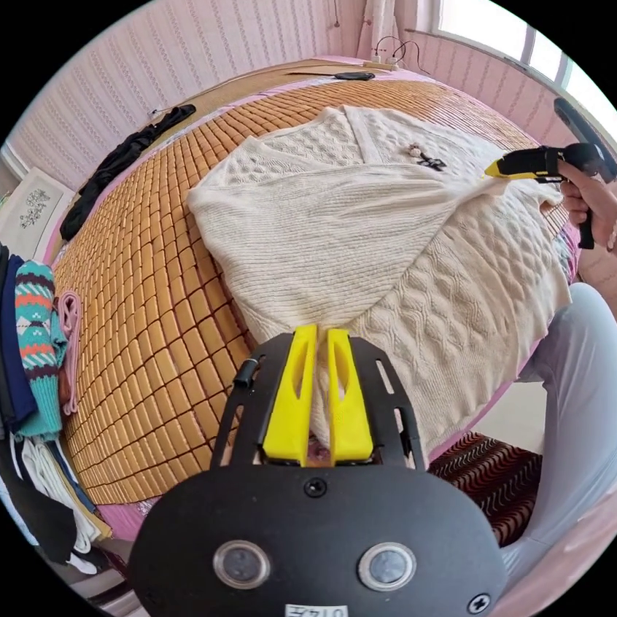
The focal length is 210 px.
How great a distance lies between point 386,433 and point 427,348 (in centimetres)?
13.6

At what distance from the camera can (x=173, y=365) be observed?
0.685ft

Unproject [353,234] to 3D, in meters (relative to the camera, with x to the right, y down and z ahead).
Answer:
(0.049, -0.083, 0.217)

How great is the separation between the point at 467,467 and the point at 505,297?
39.4cm

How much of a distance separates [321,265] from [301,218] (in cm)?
7.3

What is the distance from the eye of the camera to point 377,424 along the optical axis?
0.063 metres

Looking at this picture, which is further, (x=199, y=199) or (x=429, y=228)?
(x=199, y=199)

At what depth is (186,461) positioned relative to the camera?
16.8cm

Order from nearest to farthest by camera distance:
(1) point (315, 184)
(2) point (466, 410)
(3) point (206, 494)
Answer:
(3) point (206, 494), (2) point (466, 410), (1) point (315, 184)

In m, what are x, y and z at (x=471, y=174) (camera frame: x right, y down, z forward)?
(0.263, -0.233, 0.231)

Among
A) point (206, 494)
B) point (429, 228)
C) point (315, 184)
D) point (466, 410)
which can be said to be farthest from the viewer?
point (315, 184)

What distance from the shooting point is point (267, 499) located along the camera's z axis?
0.039 metres

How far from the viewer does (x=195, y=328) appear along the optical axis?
219 mm

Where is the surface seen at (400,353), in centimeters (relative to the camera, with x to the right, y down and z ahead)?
(8.3, 4.0, 17.0)

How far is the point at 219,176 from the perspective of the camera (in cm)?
29.4

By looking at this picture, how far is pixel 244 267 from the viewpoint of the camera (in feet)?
0.680

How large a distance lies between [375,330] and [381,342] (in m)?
0.013

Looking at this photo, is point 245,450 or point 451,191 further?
point 451,191

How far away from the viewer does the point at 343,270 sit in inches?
7.94

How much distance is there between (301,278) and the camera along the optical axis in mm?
202

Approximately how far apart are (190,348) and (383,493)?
234 millimetres

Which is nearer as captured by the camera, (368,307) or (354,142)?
(368,307)

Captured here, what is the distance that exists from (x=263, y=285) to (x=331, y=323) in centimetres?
7.8
